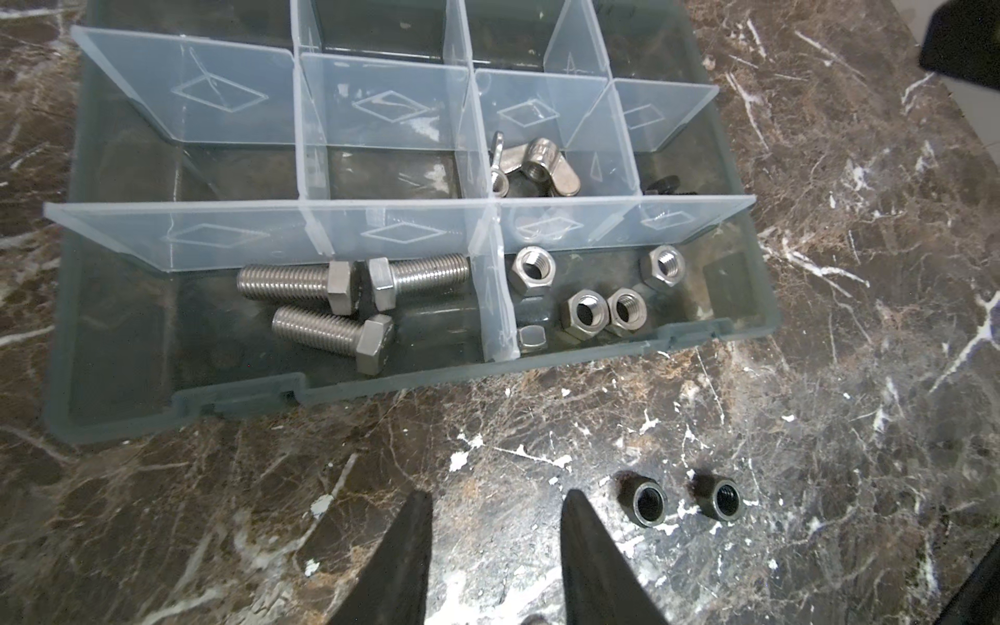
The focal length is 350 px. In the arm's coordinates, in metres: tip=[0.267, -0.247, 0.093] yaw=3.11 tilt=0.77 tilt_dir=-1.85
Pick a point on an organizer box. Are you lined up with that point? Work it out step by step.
Organizer box: pixel (244, 397)
Spot straight below the gripper: (452, 471)
Offset right in the image ≈ -0.077 m
Offset up in the image ≈ 0.030 m
Image right, in the arm's axes = (cos(yaw), sin(yaw)) = (cos(3.11), sin(3.11)) = (-1.000, 0.032)
Image up, in the arm's axes = (-sin(yaw), cos(yaw)) = (-0.032, -1.000)
Move = offset right × image right + offset up × image up = -0.077 × (-1.000, 0.032) + 0.030 × (-0.032, -1.000) = (0.076, -0.032) m
Target = tip + move = (0.267, -0.247) + (0.076, -0.032) = (0.343, -0.279) m
Distance to move = √(0.076² + (-0.032)²) = 0.082 m
Lined up (within 0.02 m)? 0.082 ≥ 0.02, so no
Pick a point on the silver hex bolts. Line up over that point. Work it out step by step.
Silver hex bolts: pixel (302, 282)
Spot straight below the gripper: (452, 471)
Offset right in the image ≈ -0.074 m
Offset up in the image ≈ 0.079 m
Image right, in the arm's axes = (cos(yaw), sin(yaw)) = (cos(3.11), sin(3.11)) = (-1.000, 0.032)
Image up, in the arm's axes = (-sin(yaw), cos(yaw)) = (-0.032, -1.000)
Move = offset right × image right + offset up × image up = -0.074 × (-1.000, 0.032) + 0.079 × (-0.032, -1.000) = (0.071, -0.081) m
Target = tip + move = (0.267, -0.247) + (0.071, -0.081) = (0.338, -0.328) m
Distance to move = √(0.071² + (-0.081)²) = 0.108 m
Lined up before moving (within 0.02 m)? 0.108 ≥ 0.02, so no
